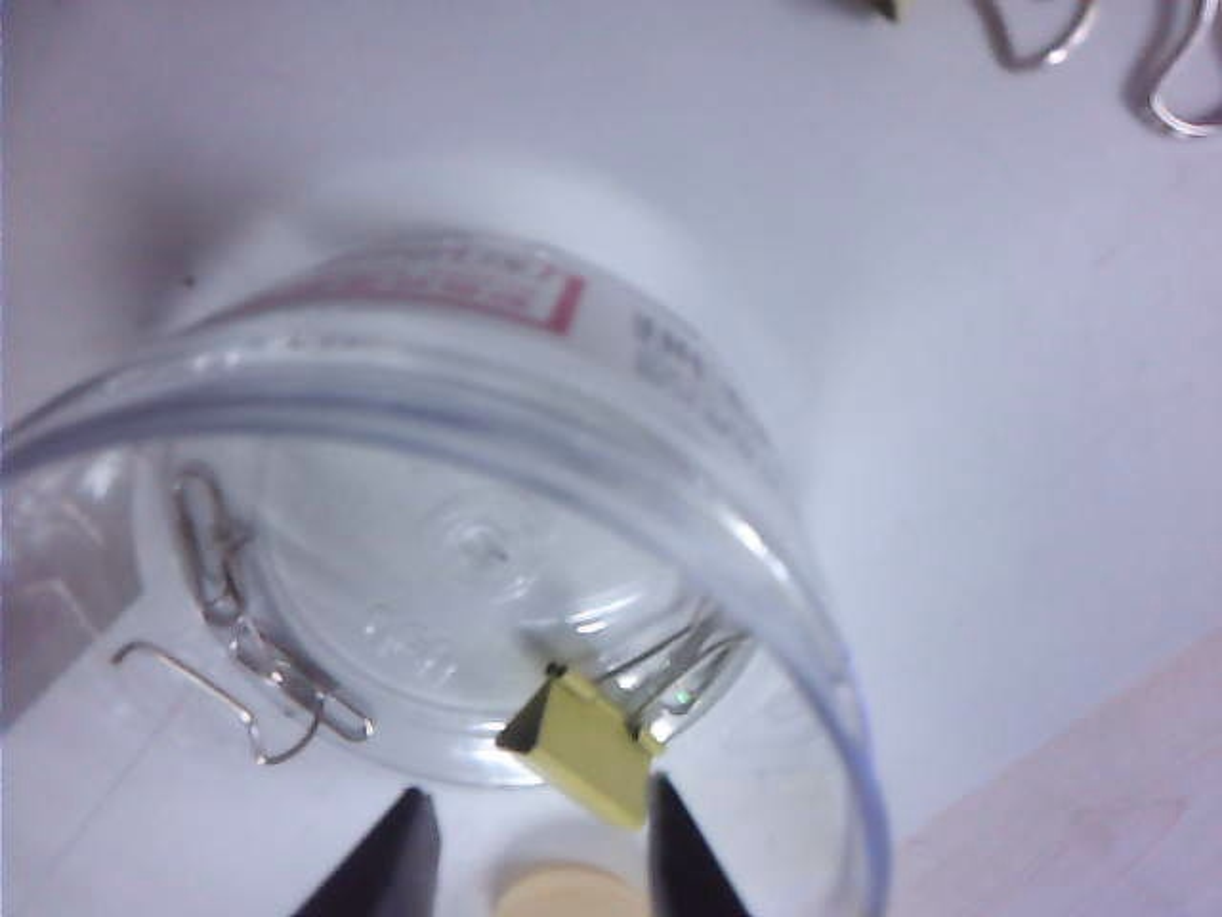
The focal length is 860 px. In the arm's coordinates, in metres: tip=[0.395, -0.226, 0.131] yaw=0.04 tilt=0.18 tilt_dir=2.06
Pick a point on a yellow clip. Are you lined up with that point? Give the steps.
Yellow clip: at (583, 749)
Where the gripper would land: (594, 598)
Error right in the picture ≈ 0.000 m
Error up in the picture ≈ -0.021 m
Picture right, in the arm's axes = (cos(yaw), sin(yaw)) = (cos(0.04), sin(0.04)) = (0.999, 0.040)
Picture up, in the arm's axes = (-sin(yaw), cos(yaw)) = (-0.040, 0.999)
Move = error right * picture right + error up * picture up = 0.000 * (0.999, 0.040) + (-0.021) * (-0.040, 0.999) = (0.001, -0.021) m
Goal = tip + move = (0.395, -0.226) + (0.001, -0.021) = (0.396, -0.247) m
Length of the move = sqrt(0.001^2 + (-0.021)^2) = 0.021 m
Lined up (within 0.02 m)? 0.021 >= 0.02, so no
